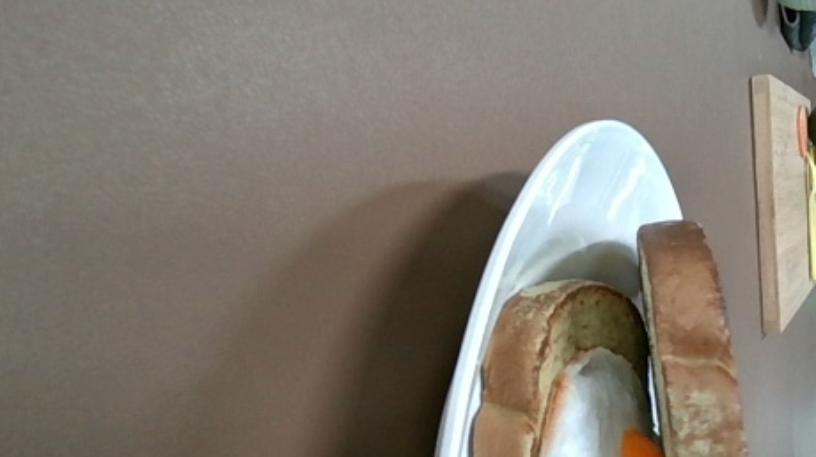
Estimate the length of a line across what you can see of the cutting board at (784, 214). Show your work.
True size: about 24.0 cm
Edges: (780, 79), (788, 322)
Size in pixels = sqrt((788 - 780)^2 + (322 - 79)^2) = 243 px
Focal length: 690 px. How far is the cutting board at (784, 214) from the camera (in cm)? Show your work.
Depth = focal length * true size / size in pixels = 690 * 24.0 / 243 = 68.1 cm
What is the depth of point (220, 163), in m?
0.131
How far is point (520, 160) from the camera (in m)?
0.236
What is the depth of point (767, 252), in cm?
63.3
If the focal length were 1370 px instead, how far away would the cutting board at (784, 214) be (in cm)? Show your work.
Depth = focal length * true size / size in pixels = 1370 * 24.0 / 243 = 135.3 cm
